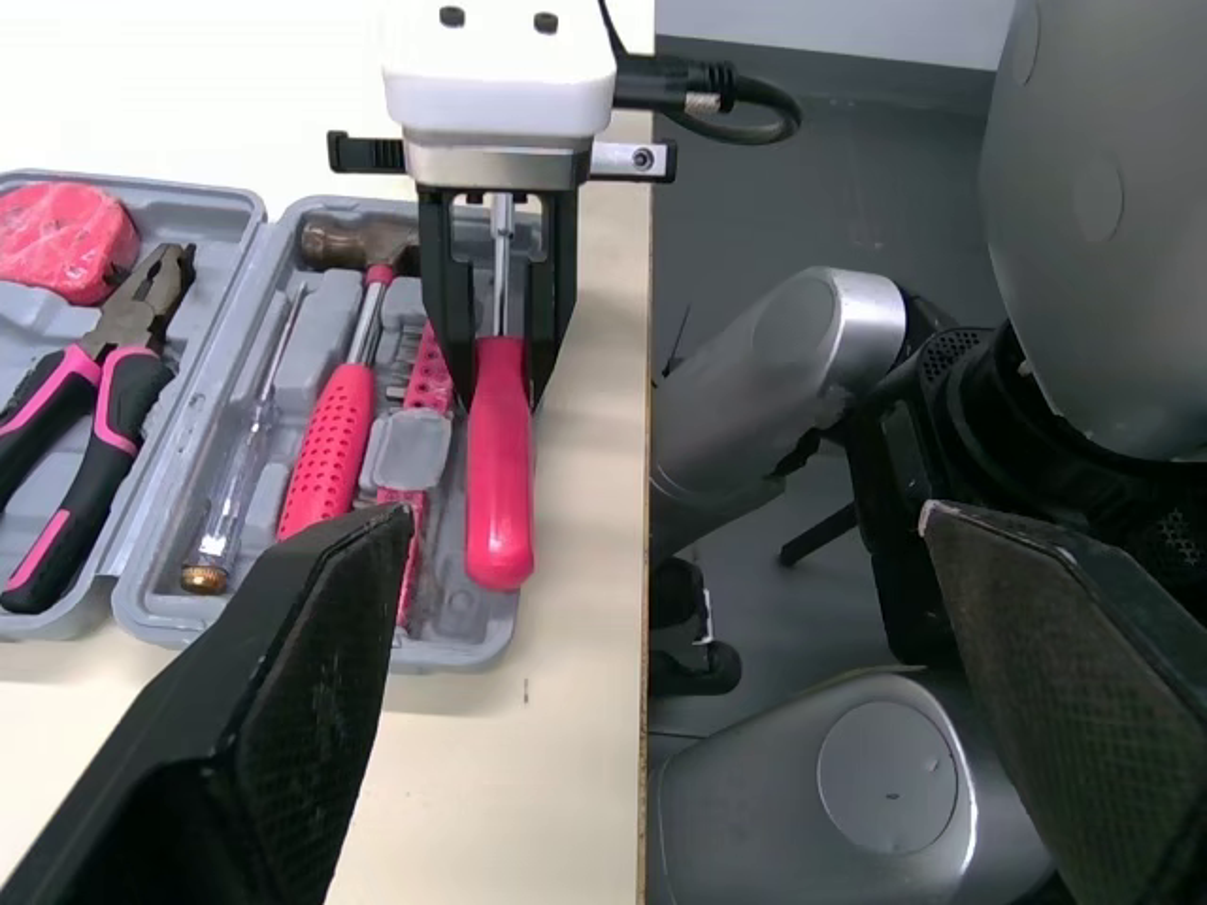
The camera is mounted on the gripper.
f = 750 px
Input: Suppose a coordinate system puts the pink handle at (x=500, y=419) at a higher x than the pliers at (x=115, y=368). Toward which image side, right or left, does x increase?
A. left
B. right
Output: B
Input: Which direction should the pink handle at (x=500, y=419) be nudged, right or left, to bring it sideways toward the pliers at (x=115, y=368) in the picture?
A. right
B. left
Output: B
